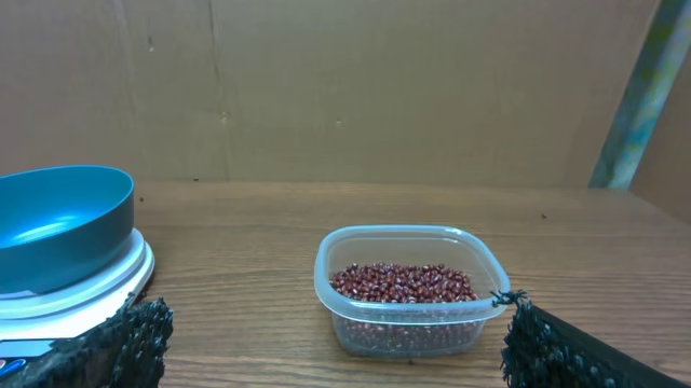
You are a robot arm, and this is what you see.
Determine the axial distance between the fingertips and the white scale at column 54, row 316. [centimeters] 15.4cm
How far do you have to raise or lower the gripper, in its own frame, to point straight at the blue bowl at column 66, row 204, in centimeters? 10.6cm down
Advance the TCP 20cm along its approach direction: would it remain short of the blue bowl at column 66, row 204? Yes
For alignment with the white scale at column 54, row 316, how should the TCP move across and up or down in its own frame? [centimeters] 24.9cm to the left; 15.1cm down
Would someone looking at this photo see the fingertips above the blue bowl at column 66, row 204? No
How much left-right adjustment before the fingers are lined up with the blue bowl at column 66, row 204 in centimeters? 31.6cm to the left
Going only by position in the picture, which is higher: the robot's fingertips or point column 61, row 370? The robot's fingertips
